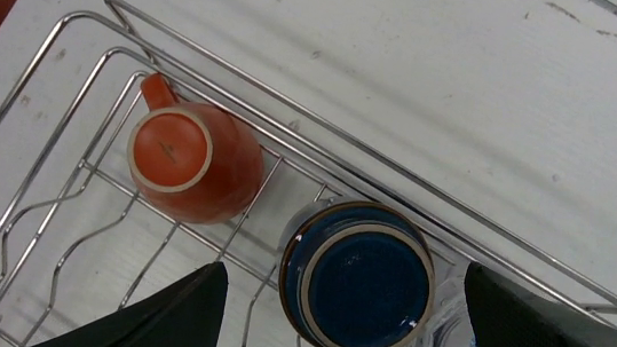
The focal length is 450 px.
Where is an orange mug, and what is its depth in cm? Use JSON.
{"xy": [196, 163], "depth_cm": 19.7}
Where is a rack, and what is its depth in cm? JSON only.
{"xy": [77, 247], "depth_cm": 28.3}
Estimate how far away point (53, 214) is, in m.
0.285
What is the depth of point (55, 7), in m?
0.290
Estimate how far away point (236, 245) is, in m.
0.274
